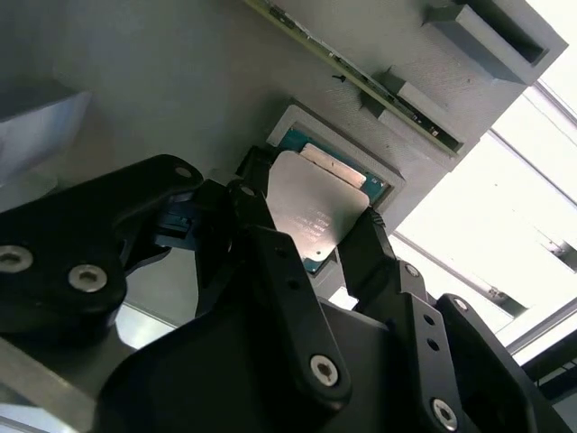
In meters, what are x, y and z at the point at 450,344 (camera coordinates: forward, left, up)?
(0.106, -0.049, -0.039)

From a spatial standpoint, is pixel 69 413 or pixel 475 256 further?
pixel 475 256

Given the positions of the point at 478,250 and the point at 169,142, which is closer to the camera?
the point at 169,142

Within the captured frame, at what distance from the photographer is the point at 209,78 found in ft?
0.448

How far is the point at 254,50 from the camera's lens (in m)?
0.132

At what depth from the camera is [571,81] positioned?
0.145m

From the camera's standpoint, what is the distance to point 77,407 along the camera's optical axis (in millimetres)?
55

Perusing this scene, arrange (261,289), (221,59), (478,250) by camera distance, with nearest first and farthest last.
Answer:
(261,289), (221,59), (478,250)

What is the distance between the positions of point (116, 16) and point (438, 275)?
188 millimetres

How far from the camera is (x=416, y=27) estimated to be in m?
0.128

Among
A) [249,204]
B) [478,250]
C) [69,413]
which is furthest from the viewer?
[478,250]

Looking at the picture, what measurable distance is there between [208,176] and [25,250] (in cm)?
6.7

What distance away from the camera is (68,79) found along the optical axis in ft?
0.449

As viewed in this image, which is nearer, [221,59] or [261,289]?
[261,289]

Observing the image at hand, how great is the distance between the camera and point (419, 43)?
0.130 m

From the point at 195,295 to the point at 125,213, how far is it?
114mm

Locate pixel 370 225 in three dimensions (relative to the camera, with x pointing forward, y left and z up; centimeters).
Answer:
(14.4, -3.3, -0.5)

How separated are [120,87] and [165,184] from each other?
0.214 feet

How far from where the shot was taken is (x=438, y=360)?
0.266 ft

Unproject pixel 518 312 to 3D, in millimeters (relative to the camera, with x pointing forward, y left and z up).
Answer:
(204, -134, -57)

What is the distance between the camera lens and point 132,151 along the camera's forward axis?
0.150 m

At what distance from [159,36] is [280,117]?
0.053 meters

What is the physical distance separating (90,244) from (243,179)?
0.065m
